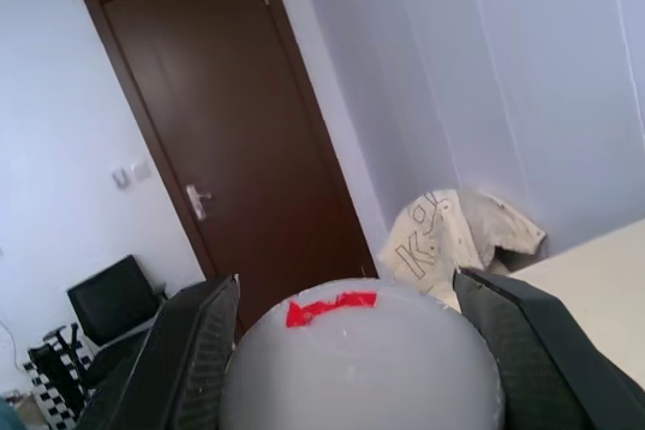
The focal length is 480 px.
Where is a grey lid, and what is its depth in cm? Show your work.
Pixel: (362, 417)
Endpoints: (223, 407), (502, 414)
Apparent span = sqrt((502 - 223)^2 + (414 - 407)^2) = 279 px
Actual span ≈ 4.4 cm
Depth = focal length * actual span / apparent span = 480 * 4.4 / 279 = 7.6 cm
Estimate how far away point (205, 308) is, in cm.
7.6
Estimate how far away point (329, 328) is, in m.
0.084
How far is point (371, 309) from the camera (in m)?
0.086
